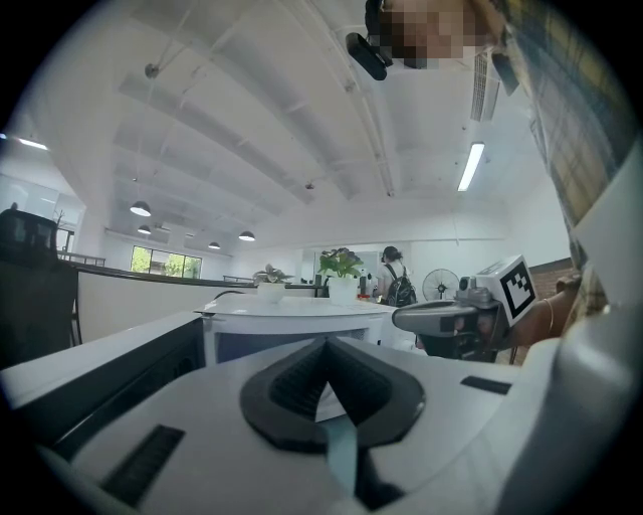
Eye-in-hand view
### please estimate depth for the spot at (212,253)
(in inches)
206 inches or so.

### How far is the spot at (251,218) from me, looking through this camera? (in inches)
The depth is 203 inches.

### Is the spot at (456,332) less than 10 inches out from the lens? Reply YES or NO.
YES

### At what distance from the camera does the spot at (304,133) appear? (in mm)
Somewhere near 2210 millimeters.

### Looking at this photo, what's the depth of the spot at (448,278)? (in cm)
About 256 centimeters.

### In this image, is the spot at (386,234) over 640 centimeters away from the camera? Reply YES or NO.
NO

